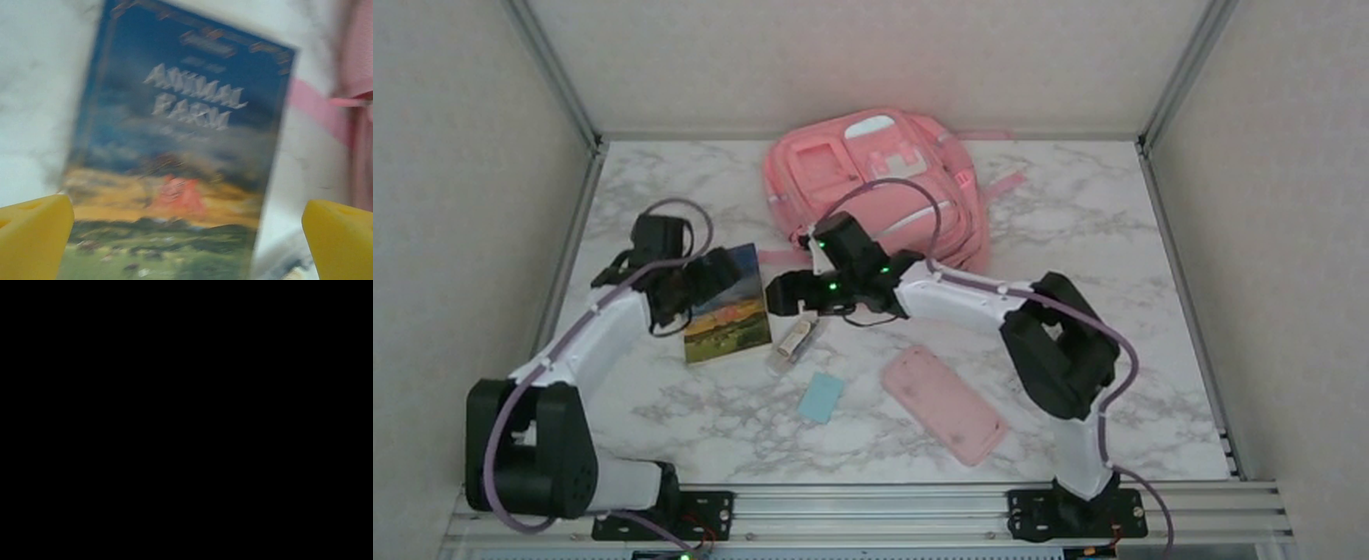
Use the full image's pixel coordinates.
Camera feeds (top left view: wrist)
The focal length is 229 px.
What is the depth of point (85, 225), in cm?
15.8
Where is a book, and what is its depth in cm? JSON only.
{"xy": [180, 145], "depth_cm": 17.7}
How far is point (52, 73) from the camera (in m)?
0.147
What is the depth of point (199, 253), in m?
0.188
